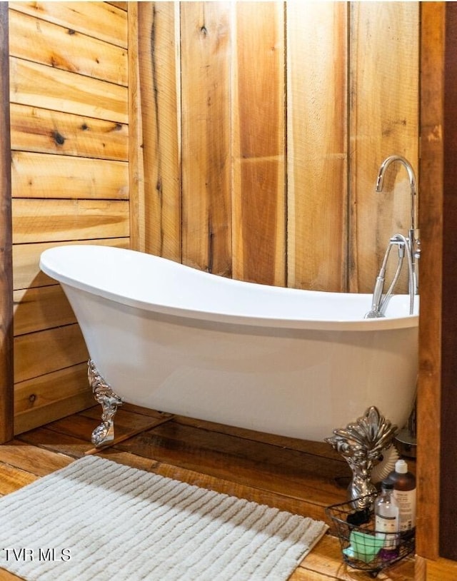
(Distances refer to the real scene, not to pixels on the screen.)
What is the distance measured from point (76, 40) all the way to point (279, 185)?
1.06 metres

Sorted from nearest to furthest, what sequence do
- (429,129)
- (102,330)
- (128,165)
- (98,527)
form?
1. (429,129)
2. (98,527)
3. (102,330)
4. (128,165)

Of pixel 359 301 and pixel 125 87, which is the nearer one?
pixel 359 301

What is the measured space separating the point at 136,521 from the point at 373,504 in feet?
2.15

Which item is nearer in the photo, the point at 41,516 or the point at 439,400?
the point at 439,400

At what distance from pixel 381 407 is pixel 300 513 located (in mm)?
387

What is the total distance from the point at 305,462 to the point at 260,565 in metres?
0.64

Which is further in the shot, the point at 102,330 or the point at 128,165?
the point at 128,165

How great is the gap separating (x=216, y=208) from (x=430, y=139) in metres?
1.37

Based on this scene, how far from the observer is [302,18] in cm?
224

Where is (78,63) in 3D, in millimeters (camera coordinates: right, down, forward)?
(-637, -969, 2404)

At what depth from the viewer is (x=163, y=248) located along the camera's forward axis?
8.81ft

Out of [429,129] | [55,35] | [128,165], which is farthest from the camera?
[128,165]

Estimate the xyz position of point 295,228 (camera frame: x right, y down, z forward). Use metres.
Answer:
(0.28, -0.25, 2.32)

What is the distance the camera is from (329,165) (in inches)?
87.7

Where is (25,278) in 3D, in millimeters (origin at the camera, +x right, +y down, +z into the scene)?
(-797, -49, 2215)

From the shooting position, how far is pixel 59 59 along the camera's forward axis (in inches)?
91.2

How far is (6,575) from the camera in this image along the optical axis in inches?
52.4

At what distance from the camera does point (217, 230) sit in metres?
2.53

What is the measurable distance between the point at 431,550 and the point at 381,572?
13cm

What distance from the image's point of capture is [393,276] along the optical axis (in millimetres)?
2102

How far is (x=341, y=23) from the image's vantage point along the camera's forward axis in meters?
2.15

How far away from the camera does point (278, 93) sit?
2.31 meters
